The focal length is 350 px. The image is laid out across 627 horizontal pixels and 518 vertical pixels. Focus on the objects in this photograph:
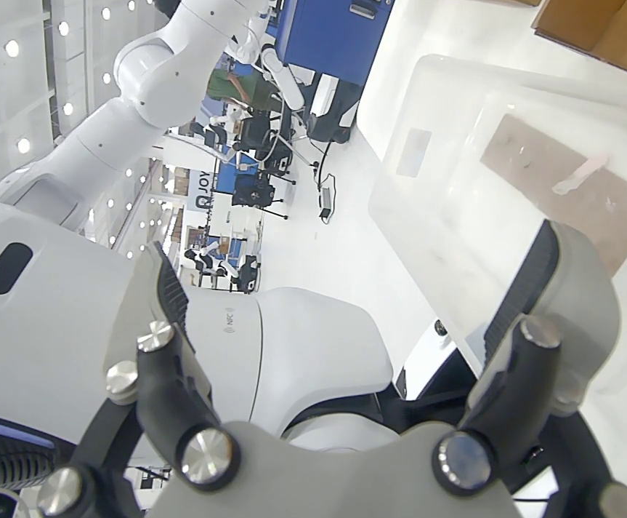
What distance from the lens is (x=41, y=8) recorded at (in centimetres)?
369.3

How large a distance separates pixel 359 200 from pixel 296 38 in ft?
4.34

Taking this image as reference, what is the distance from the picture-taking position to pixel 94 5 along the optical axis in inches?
178.45

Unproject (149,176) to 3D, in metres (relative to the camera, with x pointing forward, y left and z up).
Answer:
(5.472, 2.526, 1.314)

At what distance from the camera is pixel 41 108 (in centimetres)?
424.3

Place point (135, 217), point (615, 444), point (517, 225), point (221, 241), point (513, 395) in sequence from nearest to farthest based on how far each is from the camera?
point (513, 395), point (615, 444), point (517, 225), point (221, 241), point (135, 217)

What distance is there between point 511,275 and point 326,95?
216.4cm

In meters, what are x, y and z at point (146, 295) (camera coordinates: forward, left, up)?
(0.100, 0.045, -0.010)

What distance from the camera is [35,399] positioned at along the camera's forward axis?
1.024 ft

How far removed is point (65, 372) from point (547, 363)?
0.38 metres

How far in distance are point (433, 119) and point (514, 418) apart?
1.287 feet

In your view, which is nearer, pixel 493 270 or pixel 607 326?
pixel 607 326

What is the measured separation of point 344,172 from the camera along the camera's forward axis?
276.1cm

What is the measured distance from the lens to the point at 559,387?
2.81 inches

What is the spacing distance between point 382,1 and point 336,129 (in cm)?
135.7

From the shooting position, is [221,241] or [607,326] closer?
[607,326]

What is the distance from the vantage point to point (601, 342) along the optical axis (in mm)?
71

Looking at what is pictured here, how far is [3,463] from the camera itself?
0.32 metres

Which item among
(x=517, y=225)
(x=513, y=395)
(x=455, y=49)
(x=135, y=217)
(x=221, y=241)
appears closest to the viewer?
(x=513, y=395)

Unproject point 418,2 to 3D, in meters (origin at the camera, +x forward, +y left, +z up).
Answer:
(0.543, -0.187, 0.443)

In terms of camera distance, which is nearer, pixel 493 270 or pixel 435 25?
pixel 493 270

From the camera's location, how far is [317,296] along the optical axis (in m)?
0.55

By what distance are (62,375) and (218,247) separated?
4123 mm
